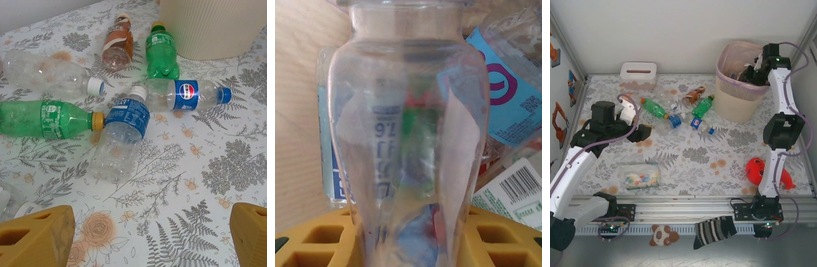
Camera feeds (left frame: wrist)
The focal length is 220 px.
| the small plastic bottles seen at x=121, y=136 left-right relation to gripper | left |
| jaw tips to the small plastic bottles seen at x=121, y=136 forward along the gripper's axis (cm) | 21.0 |
